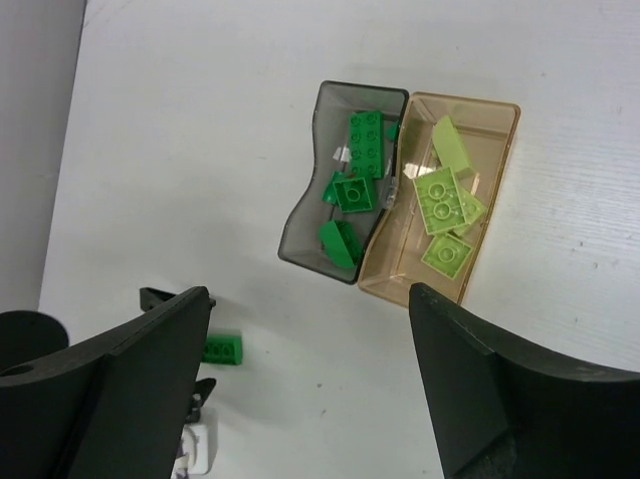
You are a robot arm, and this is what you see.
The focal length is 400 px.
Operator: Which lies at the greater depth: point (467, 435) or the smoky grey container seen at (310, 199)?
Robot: the smoky grey container seen at (310, 199)
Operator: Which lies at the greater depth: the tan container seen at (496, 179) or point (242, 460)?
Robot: point (242, 460)
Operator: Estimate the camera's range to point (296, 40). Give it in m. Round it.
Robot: 0.43 m
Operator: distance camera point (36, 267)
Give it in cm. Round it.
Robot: 72 cm
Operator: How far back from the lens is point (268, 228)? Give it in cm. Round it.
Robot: 44 cm
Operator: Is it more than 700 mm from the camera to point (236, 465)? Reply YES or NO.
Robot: NO
